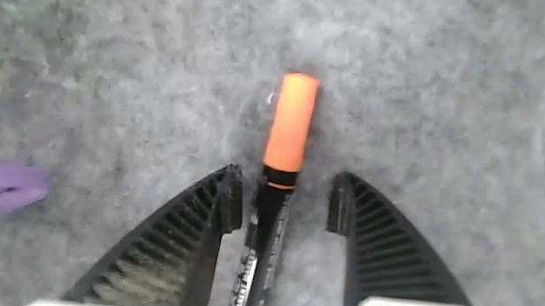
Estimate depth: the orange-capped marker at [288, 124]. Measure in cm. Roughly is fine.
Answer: about 11cm
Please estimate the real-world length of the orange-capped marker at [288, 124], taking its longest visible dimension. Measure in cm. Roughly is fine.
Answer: about 3cm
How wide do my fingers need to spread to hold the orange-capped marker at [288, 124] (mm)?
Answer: about 10mm
